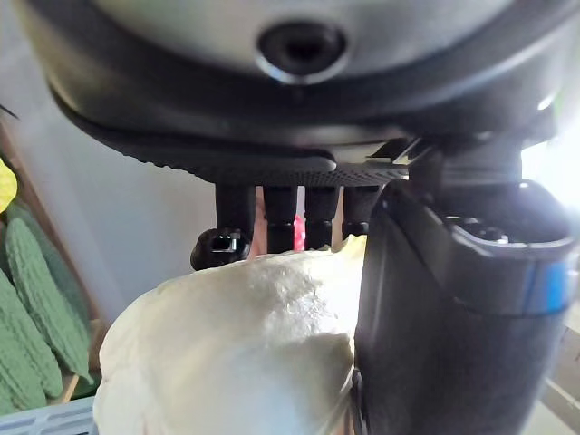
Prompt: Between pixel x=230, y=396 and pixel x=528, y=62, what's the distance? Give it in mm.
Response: around 92 mm

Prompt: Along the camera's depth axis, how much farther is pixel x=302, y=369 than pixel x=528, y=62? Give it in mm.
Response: around 44 mm

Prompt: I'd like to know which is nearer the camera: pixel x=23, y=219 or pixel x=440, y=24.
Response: pixel x=440, y=24

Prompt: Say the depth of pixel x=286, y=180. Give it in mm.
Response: around 98 mm

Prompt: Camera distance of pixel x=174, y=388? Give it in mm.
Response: around 76 mm

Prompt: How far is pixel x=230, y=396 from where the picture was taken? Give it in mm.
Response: around 73 mm

